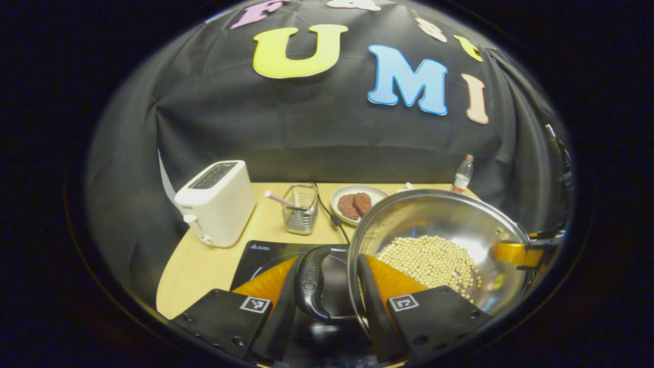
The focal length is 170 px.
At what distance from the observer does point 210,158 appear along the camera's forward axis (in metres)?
0.56

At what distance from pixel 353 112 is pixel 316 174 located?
0.31 meters

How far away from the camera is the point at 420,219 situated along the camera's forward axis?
0.22 meters

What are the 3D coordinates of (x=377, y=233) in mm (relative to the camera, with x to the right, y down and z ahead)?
(64, 68, 195)

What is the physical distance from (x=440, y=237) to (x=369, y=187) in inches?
16.14

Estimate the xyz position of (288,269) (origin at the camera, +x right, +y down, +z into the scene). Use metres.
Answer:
(-0.032, 0.078, 0.118)

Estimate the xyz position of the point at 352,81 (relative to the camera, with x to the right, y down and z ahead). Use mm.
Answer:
(86, -414, 445)

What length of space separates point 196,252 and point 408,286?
0.50 metres

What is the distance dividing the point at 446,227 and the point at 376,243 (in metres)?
0.13

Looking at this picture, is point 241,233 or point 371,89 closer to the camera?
point 241,233

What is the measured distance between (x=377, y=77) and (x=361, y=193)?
492mm

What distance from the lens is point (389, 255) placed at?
0.618 feet

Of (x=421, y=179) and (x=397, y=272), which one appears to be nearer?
(x=397, y=272)

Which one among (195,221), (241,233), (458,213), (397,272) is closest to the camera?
(397,272)

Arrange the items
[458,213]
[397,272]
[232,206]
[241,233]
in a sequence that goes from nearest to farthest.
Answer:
[397,272], [458,213], [232,206], [241,233]

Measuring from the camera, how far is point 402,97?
47.7 cm

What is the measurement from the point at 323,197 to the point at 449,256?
1.554 ft

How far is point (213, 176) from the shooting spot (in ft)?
1.17

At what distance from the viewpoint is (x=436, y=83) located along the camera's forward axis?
42.0 centimetres

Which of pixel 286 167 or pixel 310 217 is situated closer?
pixel 310 217

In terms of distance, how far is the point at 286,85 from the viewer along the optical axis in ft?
1.44

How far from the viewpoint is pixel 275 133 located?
0.54 metres

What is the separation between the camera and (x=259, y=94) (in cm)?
44.5
